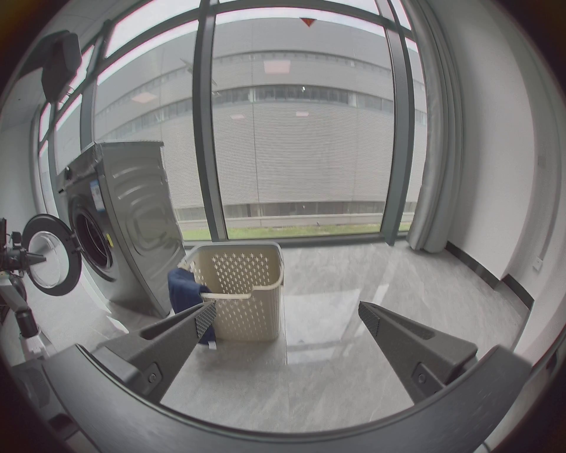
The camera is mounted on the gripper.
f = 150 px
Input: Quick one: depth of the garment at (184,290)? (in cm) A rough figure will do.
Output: 38 cm
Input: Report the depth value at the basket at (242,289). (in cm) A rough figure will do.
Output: 72 cm
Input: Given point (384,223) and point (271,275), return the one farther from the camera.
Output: point (384,223)
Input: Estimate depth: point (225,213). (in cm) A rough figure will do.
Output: 118 cm
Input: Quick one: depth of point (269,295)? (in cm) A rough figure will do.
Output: 42 cm
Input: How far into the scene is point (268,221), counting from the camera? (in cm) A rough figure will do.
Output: 124 cm
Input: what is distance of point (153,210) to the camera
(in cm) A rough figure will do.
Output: 59 cm
